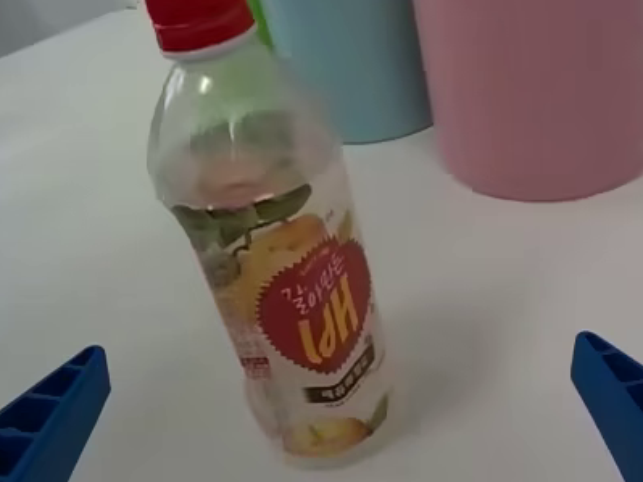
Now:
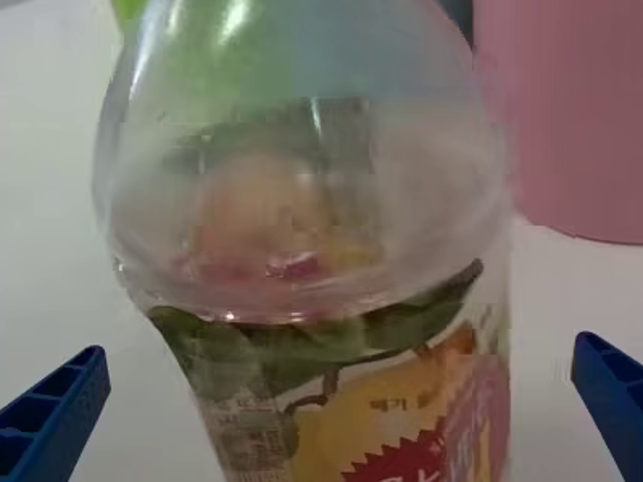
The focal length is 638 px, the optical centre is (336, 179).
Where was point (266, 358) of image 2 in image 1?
[220, 225]
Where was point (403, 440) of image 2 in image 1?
[286, 268]
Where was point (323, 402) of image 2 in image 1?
[247, 248]
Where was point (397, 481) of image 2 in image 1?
[288, 290]
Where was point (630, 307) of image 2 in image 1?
[523, 244]
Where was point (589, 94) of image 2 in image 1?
[491, 94]
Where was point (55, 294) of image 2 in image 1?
[128, 250]
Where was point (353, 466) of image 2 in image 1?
[266, 283]
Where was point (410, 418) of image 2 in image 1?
[286, 256]
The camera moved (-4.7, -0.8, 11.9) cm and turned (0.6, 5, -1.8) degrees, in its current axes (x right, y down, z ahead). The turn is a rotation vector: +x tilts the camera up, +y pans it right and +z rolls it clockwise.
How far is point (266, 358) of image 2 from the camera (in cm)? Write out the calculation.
Same point in image 1: (220, 225)
Lens distortion: small
Without the rotation = (220, 225) rotated by (-0.6, -5, 1.8) degrees = (160, 228)
Disparity in y = 228 - 358 = -130 px
Pixels from centre = 228 - 179 = 49 px
Depth = (focal length * move down - pixels from centre * move ahead) / disparity = (638 * (-0.8) - 49 * 11.9) / (-130) = (-510.4 - 583.1) / (-130) = -1093.5 / (-130) = 8.4 cm
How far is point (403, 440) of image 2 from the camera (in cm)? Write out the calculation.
Same point in image 1: (286, 268)
Lens distortion: small
Without the rotation = (286, 268) rotated by (-0.6, -5, 1.8) degrees = (226, 273)
Disparity in x = 226 - 403 = -177 px
Pixels from centre = 226 - 336 = -110 px
Depth = (focal length * move right - pixels from centre * move ahead) / disparity = (638 * (-4.7) - (-110) * 11.9) / (-177) = (-2998.6 - (-1309)) / (-177) = -1689.6 / (-177) = 9.5 cm
